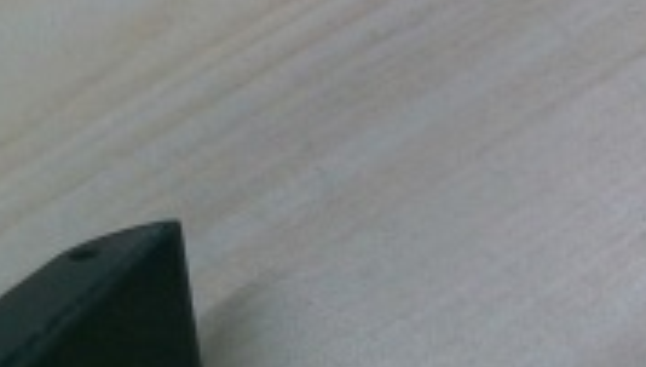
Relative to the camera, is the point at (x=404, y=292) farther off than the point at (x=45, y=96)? No.
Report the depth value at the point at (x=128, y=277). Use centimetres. It's about 7.8 cm away.
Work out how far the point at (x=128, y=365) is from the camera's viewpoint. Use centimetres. About 7.8 cm from the camera.
